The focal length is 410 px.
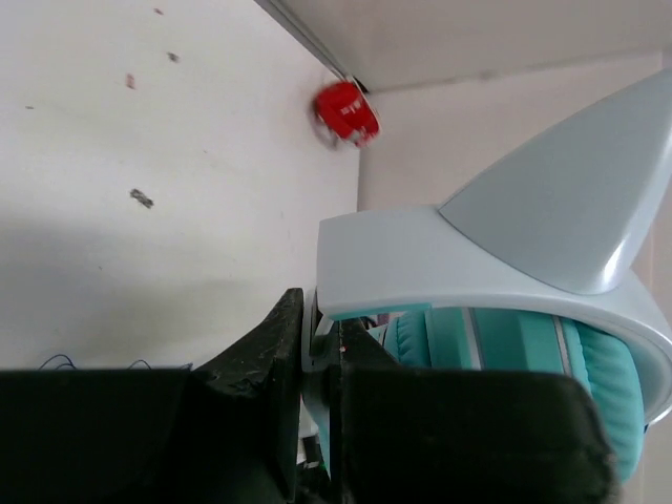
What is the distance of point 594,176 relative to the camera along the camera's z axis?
0.086 metres

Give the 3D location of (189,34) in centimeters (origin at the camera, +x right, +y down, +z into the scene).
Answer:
(-17.4, -26.3, 48.4)

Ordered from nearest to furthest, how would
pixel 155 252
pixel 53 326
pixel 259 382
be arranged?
pixel 259 382 → pixel 53 326 → pixel 155 252

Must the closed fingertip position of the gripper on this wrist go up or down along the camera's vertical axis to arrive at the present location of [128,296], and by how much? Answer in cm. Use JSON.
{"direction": "down", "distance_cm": 2.6}

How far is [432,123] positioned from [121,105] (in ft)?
2.115

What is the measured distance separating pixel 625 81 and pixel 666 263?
32.5 centimetres

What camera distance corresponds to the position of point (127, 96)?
16.42 inches

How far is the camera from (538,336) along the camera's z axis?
106 millimetres

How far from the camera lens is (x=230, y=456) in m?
0.048

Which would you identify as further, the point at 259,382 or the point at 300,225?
the point at 300,225

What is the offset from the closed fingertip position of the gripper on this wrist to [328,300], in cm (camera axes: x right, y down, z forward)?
(0.4, -0.6, -5.5)

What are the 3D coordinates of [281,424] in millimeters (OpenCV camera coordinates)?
(-9, 27, 67)

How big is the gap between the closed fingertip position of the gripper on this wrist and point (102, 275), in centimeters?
33.6

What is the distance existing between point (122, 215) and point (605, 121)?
1.415 feet

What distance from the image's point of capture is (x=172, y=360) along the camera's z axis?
19.00 inches

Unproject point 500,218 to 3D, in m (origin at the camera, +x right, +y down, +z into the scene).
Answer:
(0.038, -0.009, 0.095)

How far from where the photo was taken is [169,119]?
1.523 ft

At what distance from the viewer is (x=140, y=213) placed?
0.436m

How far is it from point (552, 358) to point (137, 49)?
1.566 feet

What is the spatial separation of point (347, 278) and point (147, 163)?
1.360 feet

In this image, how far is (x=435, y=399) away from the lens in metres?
0.033

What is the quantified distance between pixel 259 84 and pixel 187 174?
20.4 centimetres

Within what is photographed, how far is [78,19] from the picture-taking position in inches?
14.56

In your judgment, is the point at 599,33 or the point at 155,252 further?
the point at 599,33

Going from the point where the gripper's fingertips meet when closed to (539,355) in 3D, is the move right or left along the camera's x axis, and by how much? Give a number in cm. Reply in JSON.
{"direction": "right", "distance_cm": 5.8}

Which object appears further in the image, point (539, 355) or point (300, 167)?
point (300, 167)

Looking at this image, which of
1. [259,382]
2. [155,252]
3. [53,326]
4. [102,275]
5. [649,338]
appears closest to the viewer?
[259,382]
